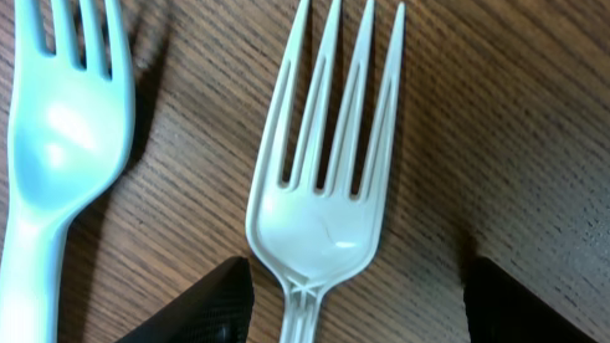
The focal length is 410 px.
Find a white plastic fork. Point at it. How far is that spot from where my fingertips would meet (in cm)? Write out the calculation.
Where the fingertips would meet: at (358, 277), depth: about 9.5 cm
White plastic fork: at (72, 101), depth: about 8.2 cm
Forward = object depth - fingertip depth = 8.2 - 9.5 = -1.3 cm
Right of the fingertips: about -5.9 cm
Down from the fingertips: about -4.0 cm
Total distance = sqrt(forward^2 + right^2 + down^2) = sqrt((-1.3)^2 + (-5.9)^2 + (-4.0)^2) = 7.2 cm
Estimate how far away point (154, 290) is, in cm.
10.5
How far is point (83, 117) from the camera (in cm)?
8.3
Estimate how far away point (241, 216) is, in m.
0.097
